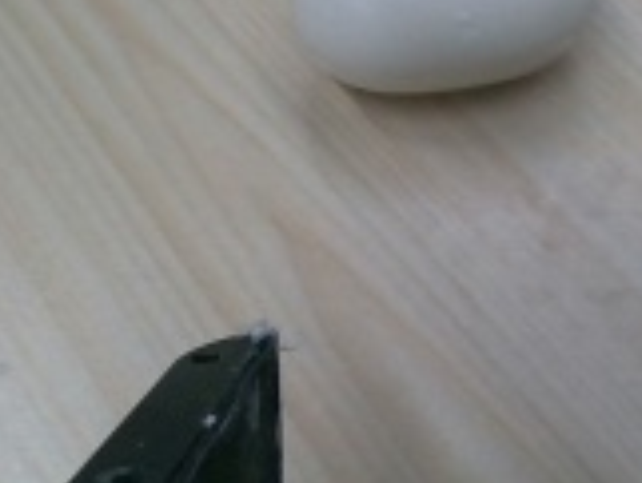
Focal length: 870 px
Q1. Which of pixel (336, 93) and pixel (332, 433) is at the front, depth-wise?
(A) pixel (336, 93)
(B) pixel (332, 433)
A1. (B) pixel (332, 433)

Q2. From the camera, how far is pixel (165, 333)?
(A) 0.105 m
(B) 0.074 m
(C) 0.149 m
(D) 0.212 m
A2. (C) 0.149 m

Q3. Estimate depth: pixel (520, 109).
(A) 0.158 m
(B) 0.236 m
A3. (A) 0.158 m

